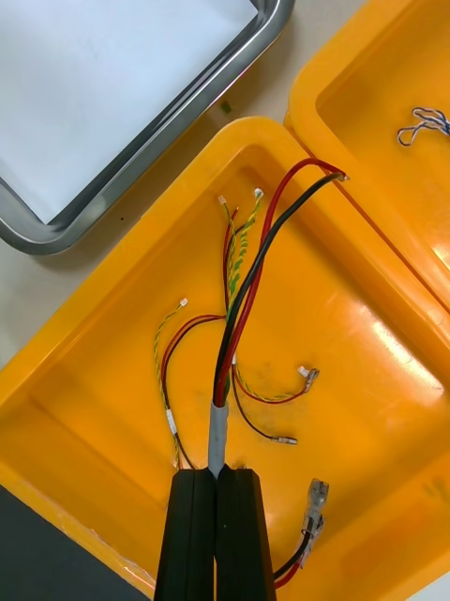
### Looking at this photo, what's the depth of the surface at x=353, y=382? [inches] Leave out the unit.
12.2

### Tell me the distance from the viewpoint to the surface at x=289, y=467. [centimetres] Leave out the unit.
33.2

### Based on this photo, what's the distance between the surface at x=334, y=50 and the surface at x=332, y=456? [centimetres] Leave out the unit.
30.6

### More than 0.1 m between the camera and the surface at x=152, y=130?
Yep

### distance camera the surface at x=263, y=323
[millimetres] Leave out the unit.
299

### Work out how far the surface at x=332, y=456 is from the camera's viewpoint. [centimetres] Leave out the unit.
32.9

